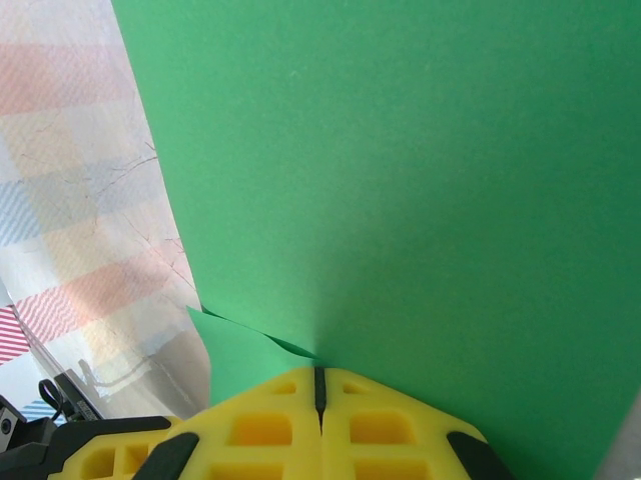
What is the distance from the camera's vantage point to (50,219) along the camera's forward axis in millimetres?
223

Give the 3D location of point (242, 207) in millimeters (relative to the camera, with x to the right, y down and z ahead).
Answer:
(-17, -8, 91)

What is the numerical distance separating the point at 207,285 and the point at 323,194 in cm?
5.9

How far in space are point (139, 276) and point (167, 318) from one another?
0.021 m

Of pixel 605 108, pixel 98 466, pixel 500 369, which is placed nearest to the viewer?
pixel 605 108

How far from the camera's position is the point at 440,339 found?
0.068m

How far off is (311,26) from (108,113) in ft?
0.292

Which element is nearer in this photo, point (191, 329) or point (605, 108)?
point (605, 108)

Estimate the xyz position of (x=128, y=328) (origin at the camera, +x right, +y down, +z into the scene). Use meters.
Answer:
(-0.094, 0.044, 0.196)

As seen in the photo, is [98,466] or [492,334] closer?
[492,334]

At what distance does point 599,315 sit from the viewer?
4.9 centimetres

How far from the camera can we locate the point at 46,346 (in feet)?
1.530

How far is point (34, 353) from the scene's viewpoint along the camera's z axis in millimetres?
597

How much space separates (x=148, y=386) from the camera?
0.212 meters

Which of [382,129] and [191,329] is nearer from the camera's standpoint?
[382,129]

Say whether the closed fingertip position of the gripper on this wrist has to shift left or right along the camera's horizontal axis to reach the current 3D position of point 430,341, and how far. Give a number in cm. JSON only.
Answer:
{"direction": "right", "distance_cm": 1.9}

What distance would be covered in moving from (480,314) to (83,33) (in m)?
0.130

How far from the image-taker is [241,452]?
0.059 metres

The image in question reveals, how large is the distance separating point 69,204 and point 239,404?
16.1cm

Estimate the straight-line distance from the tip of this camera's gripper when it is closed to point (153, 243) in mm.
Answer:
79

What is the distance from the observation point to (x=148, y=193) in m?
0.124

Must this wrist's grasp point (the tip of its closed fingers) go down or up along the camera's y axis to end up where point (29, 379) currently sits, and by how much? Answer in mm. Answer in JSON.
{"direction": "down", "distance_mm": 184}

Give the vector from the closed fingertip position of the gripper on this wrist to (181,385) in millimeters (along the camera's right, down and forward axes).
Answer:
(-61, 29, 80)

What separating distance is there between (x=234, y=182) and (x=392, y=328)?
1.84 inches

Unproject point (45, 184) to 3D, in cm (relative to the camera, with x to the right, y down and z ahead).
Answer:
(-14.0, -3.0, 20.2)

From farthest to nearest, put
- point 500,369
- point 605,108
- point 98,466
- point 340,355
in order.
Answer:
1. point 98,466
2. point 340,355
3. point 500,369
4. point 605,108

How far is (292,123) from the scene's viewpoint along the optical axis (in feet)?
0.234
